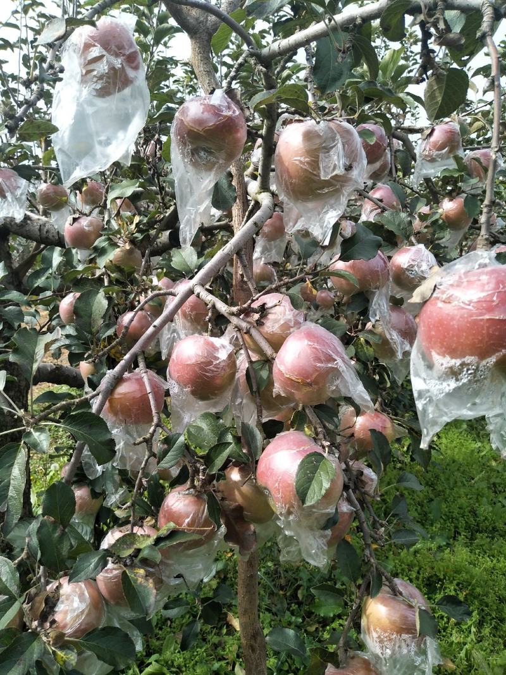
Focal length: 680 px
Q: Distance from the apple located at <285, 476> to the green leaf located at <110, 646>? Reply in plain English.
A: It's about 8.6 inches.
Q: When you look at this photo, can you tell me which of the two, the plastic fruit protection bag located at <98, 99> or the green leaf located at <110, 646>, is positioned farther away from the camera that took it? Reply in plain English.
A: The plastic fruit protection bag, by depth.
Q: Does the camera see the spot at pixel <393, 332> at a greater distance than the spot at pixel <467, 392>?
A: Yep.
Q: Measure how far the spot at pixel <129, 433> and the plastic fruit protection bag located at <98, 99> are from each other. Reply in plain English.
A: My estimate is 14.2 inches.
